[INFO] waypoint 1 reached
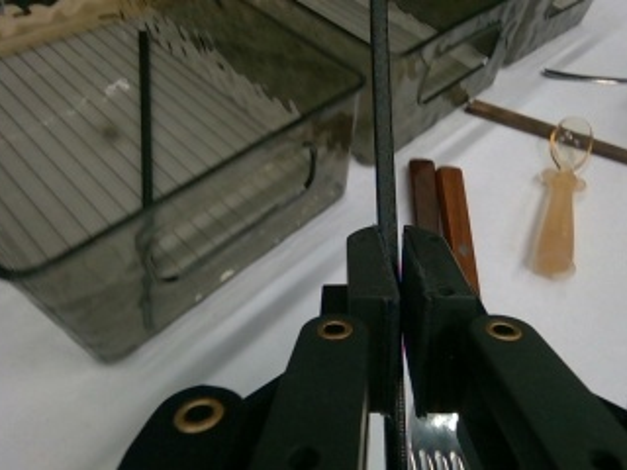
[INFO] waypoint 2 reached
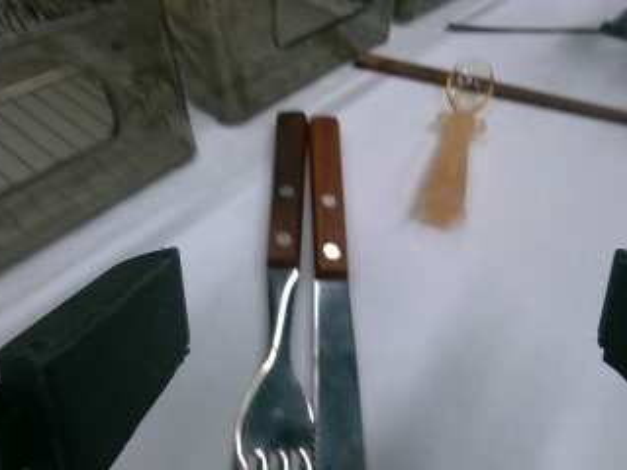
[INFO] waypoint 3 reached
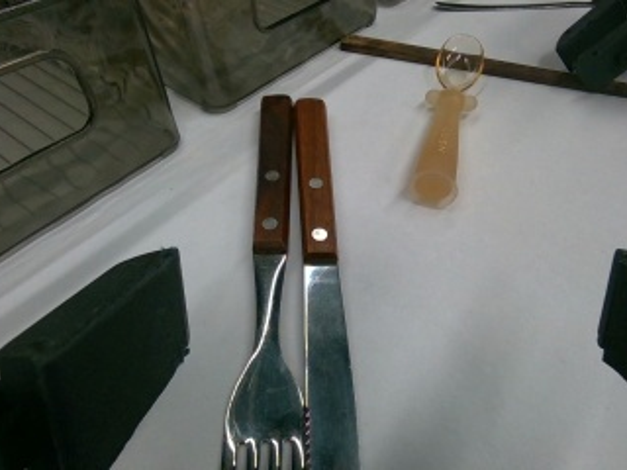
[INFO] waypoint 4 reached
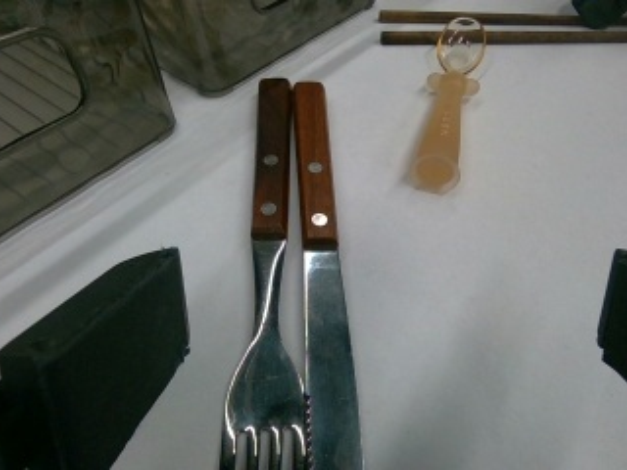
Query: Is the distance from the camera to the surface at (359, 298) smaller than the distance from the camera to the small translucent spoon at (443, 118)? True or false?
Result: true
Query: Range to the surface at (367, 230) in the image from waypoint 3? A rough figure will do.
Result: 7 inches
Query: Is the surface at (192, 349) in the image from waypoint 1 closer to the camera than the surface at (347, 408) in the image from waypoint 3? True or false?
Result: false
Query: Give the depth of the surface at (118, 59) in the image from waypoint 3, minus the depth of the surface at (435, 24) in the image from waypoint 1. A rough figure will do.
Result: -7 inches
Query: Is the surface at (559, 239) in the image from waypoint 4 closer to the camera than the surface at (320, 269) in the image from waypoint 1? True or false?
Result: true
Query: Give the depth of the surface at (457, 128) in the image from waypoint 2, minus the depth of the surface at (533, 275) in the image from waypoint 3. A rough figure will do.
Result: 2 inches
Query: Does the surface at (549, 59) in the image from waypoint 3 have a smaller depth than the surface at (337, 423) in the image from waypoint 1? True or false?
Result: false
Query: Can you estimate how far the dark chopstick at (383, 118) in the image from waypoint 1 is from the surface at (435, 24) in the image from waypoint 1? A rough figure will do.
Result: 11 inches
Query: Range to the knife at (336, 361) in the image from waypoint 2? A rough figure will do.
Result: 6 inches
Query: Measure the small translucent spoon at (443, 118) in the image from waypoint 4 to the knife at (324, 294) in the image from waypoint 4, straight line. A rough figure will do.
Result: 4 inches
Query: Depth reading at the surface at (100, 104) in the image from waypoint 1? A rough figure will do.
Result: 11 inches
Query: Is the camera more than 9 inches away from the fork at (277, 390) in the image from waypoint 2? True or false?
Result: false
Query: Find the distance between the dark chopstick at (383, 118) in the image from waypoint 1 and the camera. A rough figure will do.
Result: 5 inches
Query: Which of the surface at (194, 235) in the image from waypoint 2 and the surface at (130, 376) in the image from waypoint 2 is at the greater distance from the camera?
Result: the surface at (194, 235) in the image from waypoint 2
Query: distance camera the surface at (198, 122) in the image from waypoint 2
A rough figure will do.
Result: 9 inches
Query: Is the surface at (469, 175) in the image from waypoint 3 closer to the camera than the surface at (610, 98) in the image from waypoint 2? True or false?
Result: true
